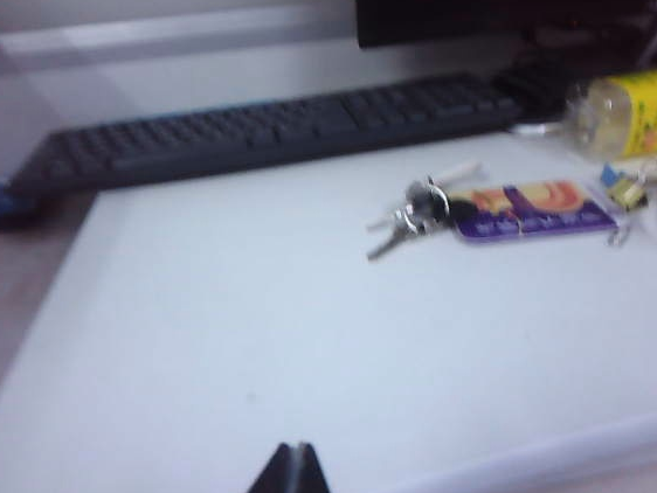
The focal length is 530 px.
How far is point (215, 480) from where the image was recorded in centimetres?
21.1

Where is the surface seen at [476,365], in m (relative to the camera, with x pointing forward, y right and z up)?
(0.248, 0.070, -0.056)

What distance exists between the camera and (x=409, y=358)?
256 millimetres

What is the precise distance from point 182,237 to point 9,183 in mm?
177

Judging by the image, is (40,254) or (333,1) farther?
(333,1)

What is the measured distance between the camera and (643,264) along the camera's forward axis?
29.9 cm

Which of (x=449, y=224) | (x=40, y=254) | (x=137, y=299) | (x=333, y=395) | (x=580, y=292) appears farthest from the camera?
(x=40, y=254)

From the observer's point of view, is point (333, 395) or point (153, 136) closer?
point (333, 395)

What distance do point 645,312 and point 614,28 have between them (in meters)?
0.41

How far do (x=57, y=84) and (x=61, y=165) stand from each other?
13.4 centimetres

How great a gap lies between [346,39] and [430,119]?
0.15 metres

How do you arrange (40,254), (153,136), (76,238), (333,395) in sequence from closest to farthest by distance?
(333,395) → (76,238) → (40,254) → (153,136)

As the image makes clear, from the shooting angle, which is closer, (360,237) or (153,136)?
(360,237)

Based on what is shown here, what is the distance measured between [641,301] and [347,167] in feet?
0.83

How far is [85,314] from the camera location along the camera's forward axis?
312mm

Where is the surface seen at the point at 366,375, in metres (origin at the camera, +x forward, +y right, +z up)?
(0.249, 0.018, -0.061)

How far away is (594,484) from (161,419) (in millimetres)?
204

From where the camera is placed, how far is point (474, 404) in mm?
229

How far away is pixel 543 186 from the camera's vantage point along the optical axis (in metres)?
0.38

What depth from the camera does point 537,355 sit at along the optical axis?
9.79 inches

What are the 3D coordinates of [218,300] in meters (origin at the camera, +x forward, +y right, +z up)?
(0.310, -0.064, -0.032)

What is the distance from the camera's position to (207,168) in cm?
45.4

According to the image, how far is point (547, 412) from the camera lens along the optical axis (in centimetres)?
22.1
